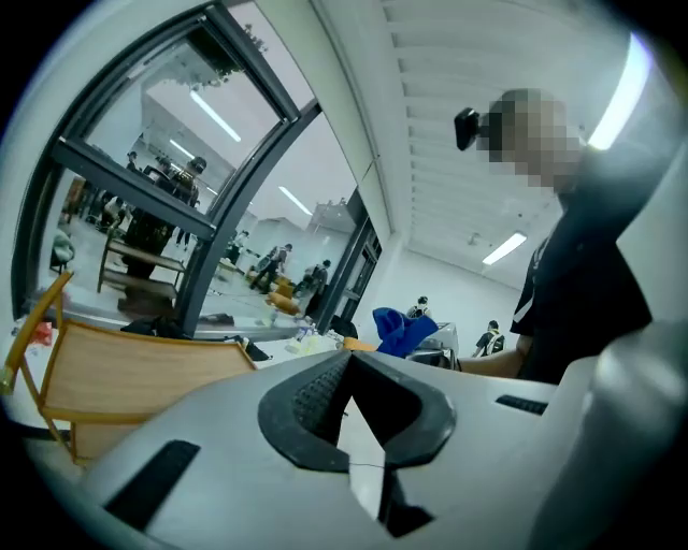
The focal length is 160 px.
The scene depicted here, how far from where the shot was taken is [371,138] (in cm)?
136.7

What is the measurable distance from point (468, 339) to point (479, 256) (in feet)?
5.97

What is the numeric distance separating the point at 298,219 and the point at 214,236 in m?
0.70

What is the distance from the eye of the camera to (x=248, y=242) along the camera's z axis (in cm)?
96.5

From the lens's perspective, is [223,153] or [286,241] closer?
[223,153]

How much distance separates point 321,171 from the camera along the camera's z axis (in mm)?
1196

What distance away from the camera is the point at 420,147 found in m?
1.54

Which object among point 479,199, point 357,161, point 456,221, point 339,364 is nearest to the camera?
point 339,364

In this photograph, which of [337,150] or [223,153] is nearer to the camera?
[223,153]

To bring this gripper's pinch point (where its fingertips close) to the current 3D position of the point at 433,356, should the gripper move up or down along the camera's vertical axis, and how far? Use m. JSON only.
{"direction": "down", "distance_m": 0.071}

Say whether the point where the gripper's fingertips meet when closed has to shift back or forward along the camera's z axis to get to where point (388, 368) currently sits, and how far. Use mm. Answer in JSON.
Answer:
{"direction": "back", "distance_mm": 30}

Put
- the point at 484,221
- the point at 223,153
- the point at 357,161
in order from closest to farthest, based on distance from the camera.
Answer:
1. the point at 223,153
2. the point at 357,161
3. the point at 484,221

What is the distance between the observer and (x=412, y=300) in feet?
10.78

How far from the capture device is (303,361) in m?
0.08

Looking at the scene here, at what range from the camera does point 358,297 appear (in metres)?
2.94

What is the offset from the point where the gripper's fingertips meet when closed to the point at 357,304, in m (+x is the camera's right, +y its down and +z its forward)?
(0.178, 0.563, 2.925)

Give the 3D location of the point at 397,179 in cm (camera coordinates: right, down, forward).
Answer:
(67.7, -126.6, 199.4)

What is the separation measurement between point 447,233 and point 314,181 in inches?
109.20

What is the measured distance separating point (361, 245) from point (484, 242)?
90.13 inches

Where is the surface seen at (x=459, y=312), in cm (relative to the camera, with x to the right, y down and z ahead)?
(241.0, 86.3, 304.1)

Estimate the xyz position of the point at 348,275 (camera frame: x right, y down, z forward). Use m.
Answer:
(0.017, 0.047, 2.247)

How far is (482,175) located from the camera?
1.42 m

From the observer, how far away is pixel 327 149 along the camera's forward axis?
110.7 centimetres

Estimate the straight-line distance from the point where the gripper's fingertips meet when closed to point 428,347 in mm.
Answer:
222

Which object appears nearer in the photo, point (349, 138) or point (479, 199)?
point (349, 138)

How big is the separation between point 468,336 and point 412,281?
5.767ft

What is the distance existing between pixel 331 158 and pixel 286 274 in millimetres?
1086
